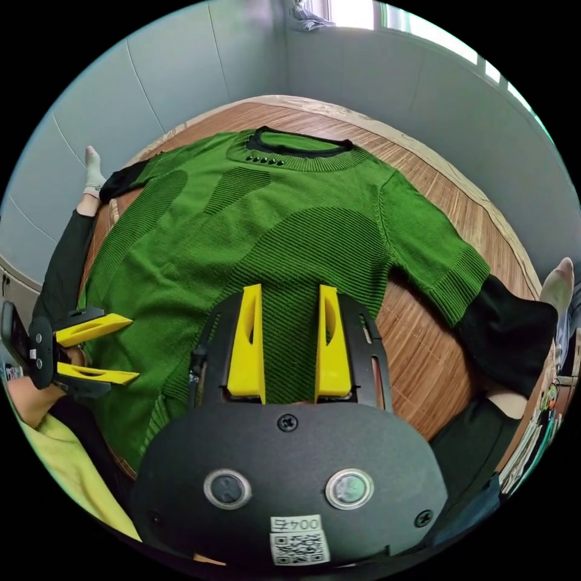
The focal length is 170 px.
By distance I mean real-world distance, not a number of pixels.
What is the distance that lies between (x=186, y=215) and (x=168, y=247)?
68 mm

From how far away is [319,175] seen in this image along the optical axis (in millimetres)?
264

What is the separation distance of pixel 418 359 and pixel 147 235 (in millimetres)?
490

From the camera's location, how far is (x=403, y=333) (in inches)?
7.44

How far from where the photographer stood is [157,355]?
0.177m

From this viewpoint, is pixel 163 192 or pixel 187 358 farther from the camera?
pixel 163 192

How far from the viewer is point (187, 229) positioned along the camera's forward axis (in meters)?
0.238

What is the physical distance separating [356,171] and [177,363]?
435mm

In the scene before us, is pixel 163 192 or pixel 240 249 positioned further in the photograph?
pixel 163 192

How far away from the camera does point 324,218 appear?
0.233 meters

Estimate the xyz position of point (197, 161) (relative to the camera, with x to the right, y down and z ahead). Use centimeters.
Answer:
(-23.9, -33.5, 30.8)

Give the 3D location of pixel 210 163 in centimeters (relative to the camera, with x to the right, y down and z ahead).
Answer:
(-19.2, -30.7, 29.8)

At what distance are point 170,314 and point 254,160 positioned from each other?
0.332 metres

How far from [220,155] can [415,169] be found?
18.94 inches

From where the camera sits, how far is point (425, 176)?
0.914 ft

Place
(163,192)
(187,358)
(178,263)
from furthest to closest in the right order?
(163,192) → (178,263) → (187,358)

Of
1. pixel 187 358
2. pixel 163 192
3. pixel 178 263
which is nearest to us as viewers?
pixel 187 358

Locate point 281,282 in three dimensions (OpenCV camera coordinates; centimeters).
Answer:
(-1.4, -1.6, 20.6)

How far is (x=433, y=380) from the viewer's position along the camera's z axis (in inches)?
6.53

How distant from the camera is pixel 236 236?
0.228m

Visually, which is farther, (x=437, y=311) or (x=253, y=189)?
(x=253, y=189)

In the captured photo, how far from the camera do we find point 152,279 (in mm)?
208

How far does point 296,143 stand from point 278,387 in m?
0.482
